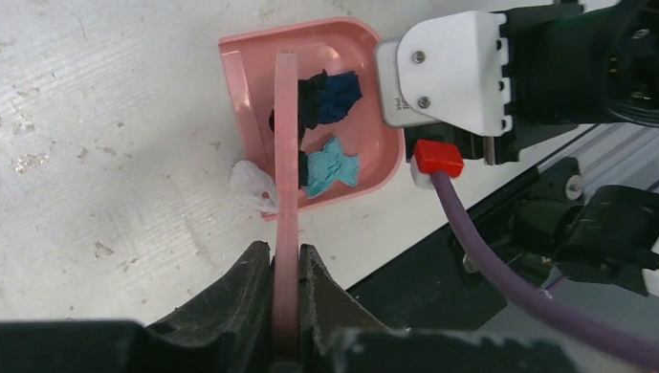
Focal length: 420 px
Does the camera see the cyan scrap seen at x=330, y=168 from a shorter distance than the table seen at x=69, y=113?
no
Which is the far one, the thin pink brush seen at x=285, y=142 or the white scrap seen at x=252, y=182? Answer in a sentence.
Comparing the white scrap seen at x=252, y=182 and the thin pink brush seen at x=285, y=142, the more distant object is the white scrap.
Answer this for the image: point x=322, y=15 closer to the camera than point x=277, y=325?
no
Tell me the distance from the viewpoint to point x=230, y=61. Tell me briefly.
The camera is separated from point x=230, y=61 by 320mm.
delta depth the dark blue scrap seen at x=332, y=98 vs point x=423, y=65? Answer in a sentence.
The dark blue scrap seen at x=332, y=98 sits deeper in the scene than point x=423, y=65, by 152mm.
Point x=331, y=252 is how far from the camera? Tell me briefly.
The z-distance from the camera to point x=331, y=252 is 386mm.
What distance separates point x=645, y=76 from the camera? Tell me briefly.
The z-distance from the camera to point x=645, y=76 is 191mm.
